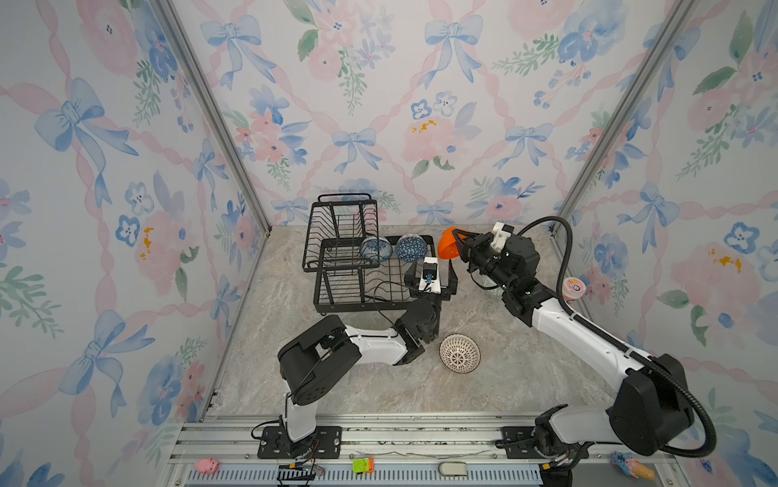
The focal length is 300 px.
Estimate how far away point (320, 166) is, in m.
1.05
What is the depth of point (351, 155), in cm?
101.7
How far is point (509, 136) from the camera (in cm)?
96.5
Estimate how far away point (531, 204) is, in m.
1.18
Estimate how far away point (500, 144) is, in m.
0.99
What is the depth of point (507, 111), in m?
0.91
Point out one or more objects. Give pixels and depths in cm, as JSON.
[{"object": "blue floral bowl", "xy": [375, 249], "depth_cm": 111.5}]
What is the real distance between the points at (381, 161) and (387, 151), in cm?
4.2
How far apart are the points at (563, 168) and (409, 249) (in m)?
0.60
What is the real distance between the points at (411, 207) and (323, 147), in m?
0.39
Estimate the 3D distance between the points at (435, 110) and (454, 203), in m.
0.37
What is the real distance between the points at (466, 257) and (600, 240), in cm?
59.1
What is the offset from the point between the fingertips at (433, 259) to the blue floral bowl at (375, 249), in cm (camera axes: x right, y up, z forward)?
-17.1, 3.5, 32.4
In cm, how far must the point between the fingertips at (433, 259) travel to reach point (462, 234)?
9.8
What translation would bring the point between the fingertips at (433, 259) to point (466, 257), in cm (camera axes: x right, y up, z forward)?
6.8, 0.4, -7.6
